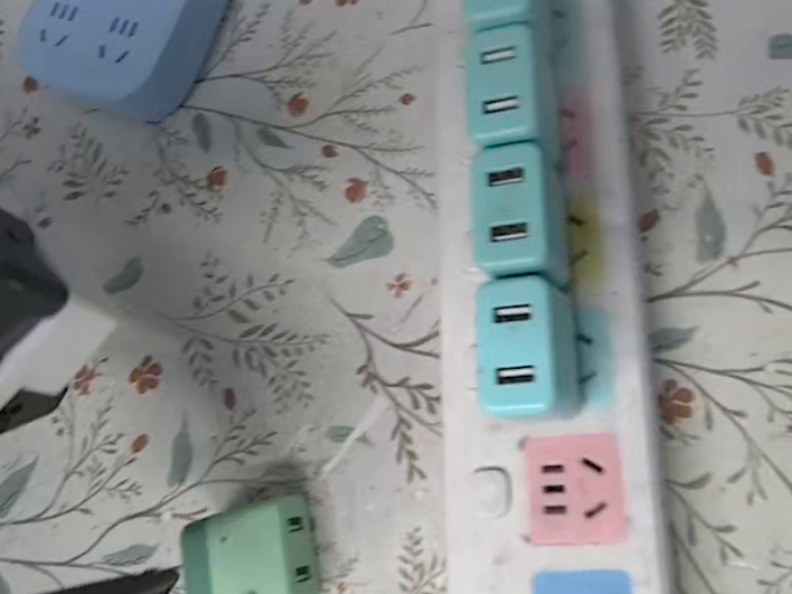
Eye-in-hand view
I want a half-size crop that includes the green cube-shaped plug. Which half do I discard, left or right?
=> right
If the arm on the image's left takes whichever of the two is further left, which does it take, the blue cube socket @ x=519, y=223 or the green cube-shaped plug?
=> the green cube-shaped plug
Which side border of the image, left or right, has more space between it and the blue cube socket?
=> left
